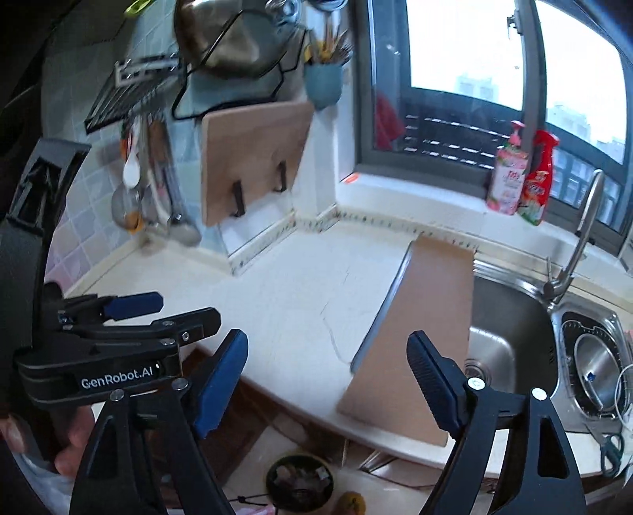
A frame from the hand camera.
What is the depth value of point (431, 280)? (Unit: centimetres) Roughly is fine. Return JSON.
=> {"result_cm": 53}
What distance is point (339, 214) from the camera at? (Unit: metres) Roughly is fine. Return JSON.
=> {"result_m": 0.78}
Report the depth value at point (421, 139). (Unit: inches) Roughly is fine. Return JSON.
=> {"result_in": 27}
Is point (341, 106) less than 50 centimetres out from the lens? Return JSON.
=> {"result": false}
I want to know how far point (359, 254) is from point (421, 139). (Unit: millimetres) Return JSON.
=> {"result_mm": 453}
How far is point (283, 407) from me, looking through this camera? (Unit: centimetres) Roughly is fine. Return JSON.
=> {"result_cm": 35}
